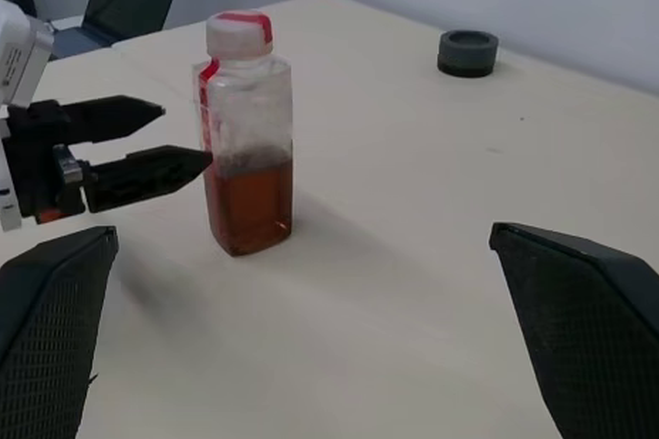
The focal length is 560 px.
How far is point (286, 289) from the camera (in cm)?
35.8
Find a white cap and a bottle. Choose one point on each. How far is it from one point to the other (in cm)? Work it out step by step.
White cap: at (239, 34), depth ≈ 30.5 cm
Bottle: at (243, 87), depth ≈ 31.4 cm
Difference across the image ≈ 2.7 cm
Depth difference = 31.4 - 30.5 = 0.9 cm
Total distance = √(difference across the image² + depth difference²) = √(2.7² + 0.9²) = 2.8 cm
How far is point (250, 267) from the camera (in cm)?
37.5
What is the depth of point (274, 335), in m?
0.33
